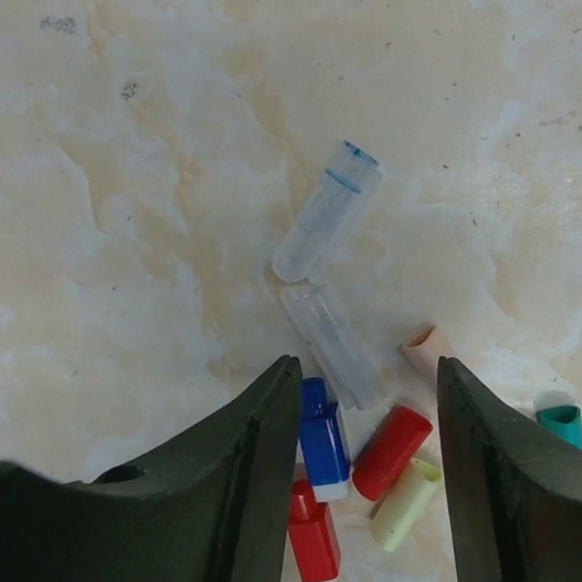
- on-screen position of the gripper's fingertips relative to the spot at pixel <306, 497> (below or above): above
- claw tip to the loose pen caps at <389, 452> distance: 1.5 inches
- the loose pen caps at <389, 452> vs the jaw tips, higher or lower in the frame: lower
